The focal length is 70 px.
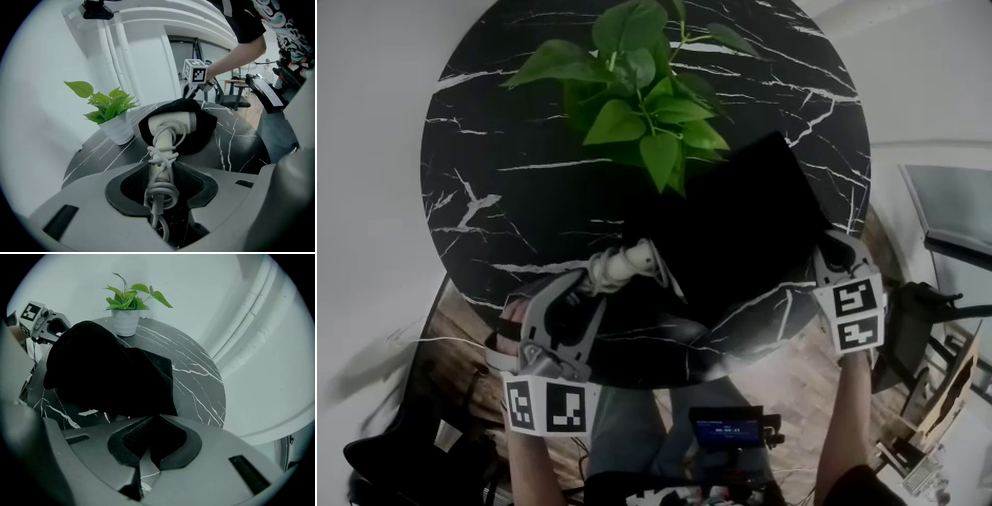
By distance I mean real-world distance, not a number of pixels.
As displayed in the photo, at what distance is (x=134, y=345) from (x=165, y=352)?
10.8 centimetres

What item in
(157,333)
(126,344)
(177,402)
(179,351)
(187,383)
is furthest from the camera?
(157,333)

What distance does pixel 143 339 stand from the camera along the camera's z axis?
26.7 centimetres

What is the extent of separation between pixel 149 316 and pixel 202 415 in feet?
2.212

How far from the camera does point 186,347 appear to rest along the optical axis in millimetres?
316

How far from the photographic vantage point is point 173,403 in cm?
14.9

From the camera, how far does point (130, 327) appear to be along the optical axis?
226 mm

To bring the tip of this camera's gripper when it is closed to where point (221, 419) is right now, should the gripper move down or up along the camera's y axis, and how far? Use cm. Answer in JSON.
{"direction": "down", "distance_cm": 5.9}

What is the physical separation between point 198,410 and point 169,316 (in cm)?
66.6

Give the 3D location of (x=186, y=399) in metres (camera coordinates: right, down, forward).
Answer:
(0.066, 0.049, 0.161)

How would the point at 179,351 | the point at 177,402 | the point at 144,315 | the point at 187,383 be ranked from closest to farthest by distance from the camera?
the point at 177,402
the point at 187,383
the point at 179,351
the point at 144,315

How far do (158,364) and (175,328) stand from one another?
44.5 cm

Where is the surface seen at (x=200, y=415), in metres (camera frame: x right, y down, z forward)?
(0.099, 0.084, 0.147)

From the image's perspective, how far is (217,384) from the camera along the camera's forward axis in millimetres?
229

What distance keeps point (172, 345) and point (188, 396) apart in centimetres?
22.0

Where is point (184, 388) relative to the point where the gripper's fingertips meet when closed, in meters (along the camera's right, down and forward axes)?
(0.074, -0.027, 0.071)

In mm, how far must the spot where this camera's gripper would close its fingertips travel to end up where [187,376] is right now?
150

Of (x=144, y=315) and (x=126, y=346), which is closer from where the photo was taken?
(x=126, y=346)

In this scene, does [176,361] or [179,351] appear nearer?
[176,361]

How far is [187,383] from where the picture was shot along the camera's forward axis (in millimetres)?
192

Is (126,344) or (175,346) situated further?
(175,346)

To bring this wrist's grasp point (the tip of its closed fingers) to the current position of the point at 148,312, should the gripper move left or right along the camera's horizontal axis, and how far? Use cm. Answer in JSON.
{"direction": "left", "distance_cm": 6.1}

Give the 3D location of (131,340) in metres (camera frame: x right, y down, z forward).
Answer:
(-0.095, -0.139, 0.244)

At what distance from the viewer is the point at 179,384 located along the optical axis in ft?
0.597

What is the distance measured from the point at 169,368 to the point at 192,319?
0.648 metres

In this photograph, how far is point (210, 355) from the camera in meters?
0.515

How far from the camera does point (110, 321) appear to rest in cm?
32.7
